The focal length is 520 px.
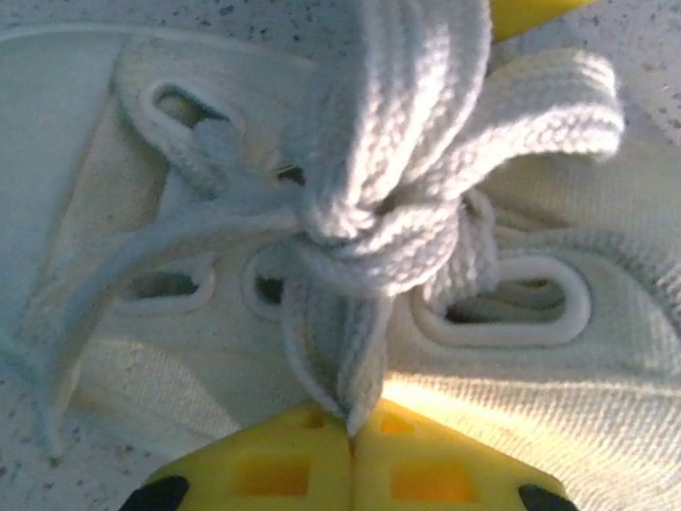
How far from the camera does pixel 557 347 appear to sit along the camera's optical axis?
68 millimetres

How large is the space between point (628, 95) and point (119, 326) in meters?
0.16

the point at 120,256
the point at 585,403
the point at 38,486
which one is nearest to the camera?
the point at 585,403

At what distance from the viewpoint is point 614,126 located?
2.66 inches

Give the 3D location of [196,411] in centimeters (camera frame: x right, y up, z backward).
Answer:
(-2.7, -3.0, -10.0)

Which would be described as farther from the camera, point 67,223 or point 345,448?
point 67,223

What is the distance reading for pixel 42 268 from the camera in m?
0.10

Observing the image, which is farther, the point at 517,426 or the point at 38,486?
the point at 38,486

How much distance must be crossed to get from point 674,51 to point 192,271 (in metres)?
0.17

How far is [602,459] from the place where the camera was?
0.235 ft

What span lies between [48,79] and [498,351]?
101mm

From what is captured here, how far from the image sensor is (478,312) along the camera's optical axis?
0.07 meters

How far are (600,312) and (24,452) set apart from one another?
5.67 inches

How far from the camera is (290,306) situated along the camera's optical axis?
0.08 metres

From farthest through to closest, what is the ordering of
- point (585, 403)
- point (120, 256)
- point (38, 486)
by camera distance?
1. point (38, 486)
2. point (120, 256)
3. point (585, 403)

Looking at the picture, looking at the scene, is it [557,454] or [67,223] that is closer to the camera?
[557,454]

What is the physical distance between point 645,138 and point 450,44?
0.13m

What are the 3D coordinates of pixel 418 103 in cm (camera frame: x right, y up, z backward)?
(0.9, 1.8, -6.1)

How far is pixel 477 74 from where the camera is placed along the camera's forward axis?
0.204ft

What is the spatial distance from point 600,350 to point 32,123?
0.356 ft

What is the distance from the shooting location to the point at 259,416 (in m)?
0.10

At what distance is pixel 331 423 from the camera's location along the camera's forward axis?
0.08m

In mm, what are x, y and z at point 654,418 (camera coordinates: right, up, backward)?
(40, -21, -66)
